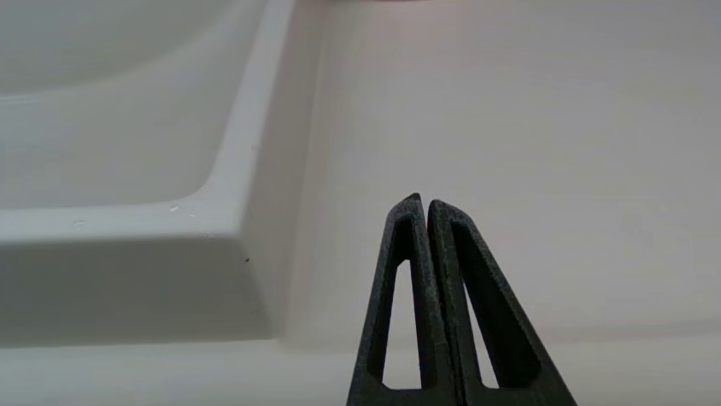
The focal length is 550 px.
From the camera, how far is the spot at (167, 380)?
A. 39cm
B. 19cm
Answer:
B
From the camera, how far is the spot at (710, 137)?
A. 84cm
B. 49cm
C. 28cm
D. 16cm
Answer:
C
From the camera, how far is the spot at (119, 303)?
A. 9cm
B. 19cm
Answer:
B
